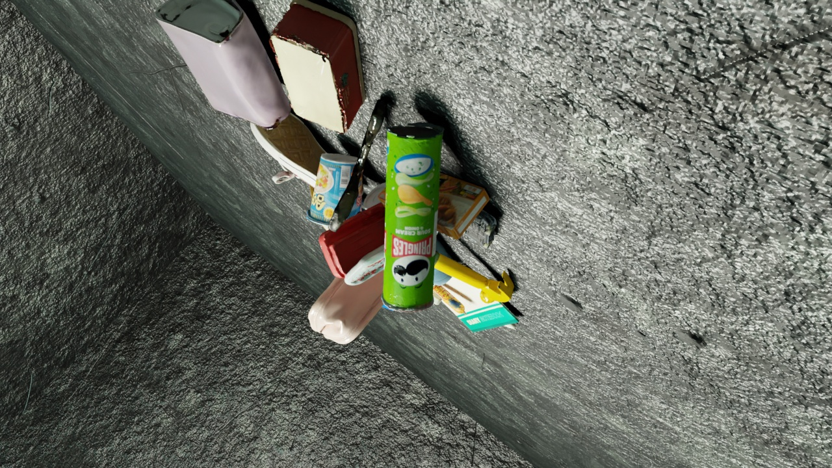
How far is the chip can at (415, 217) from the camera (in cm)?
76.1
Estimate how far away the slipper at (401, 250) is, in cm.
116.9
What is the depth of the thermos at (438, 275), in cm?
105.4
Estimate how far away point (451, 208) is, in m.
0.818
